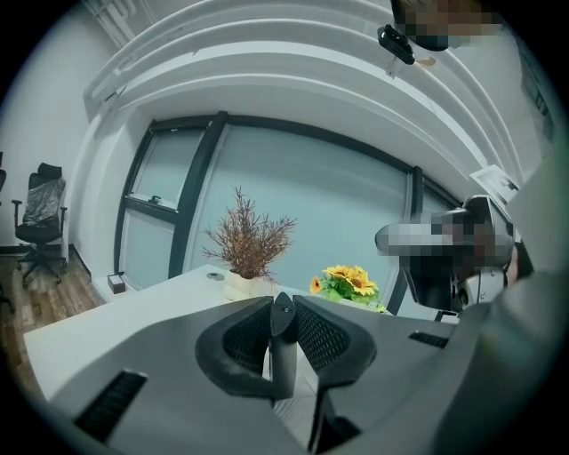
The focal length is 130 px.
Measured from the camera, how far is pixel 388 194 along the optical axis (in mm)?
866

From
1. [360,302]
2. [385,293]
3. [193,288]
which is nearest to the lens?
[360,302]

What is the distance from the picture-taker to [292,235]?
0.875m

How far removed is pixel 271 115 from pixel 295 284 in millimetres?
1215

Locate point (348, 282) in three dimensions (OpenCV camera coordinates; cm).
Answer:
(16.5, 13.8, 31.4)

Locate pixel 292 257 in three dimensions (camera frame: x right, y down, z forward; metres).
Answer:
(0.053, 0.189, 0.873)

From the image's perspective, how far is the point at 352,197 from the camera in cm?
87.0

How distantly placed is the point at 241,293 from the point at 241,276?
4.8cm

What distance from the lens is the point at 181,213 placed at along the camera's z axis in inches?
31.33

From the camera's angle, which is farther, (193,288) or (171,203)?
(171,203)

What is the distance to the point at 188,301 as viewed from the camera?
27.0 centimetres

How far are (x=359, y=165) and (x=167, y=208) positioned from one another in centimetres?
148.0

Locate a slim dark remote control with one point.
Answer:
(283, 364)

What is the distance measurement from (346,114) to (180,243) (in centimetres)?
138.4

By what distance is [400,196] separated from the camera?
864mm

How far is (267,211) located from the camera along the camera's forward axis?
34.70 inches

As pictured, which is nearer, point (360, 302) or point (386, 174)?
point (360, 302)

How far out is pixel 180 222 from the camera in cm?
79.4
